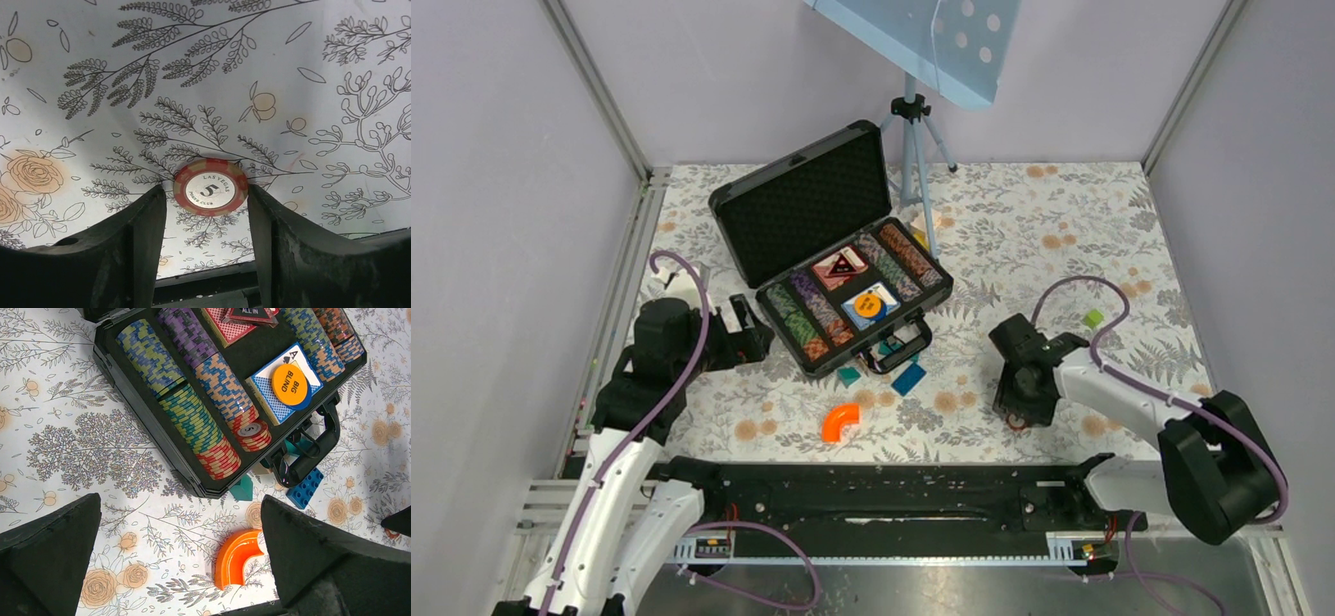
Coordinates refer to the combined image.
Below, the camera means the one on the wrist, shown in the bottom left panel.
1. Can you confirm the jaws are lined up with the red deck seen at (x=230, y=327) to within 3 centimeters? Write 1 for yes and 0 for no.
0
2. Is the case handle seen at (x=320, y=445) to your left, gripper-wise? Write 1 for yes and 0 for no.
0
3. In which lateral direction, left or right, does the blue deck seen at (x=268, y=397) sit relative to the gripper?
For alignment with the blue deck seen at (x=268, y=397), the direction of travel is right.
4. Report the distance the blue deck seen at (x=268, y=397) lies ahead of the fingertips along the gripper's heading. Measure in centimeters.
Only counting the approach direction, the blue deck seen at (x=268, y=397) is forward of the fingertip plane by 17.9 centimeters.
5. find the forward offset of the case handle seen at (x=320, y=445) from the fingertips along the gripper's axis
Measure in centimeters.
For the fingertips to be even with the case handle seen at (x=320, y=445), the arm must advance 17.4 centimeters.
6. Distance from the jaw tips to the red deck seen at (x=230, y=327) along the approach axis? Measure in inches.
Along the gripper's pointing direction, the red deck seen at (x=230, y=327) lies ahead of the fingertips by 9.1 inches.
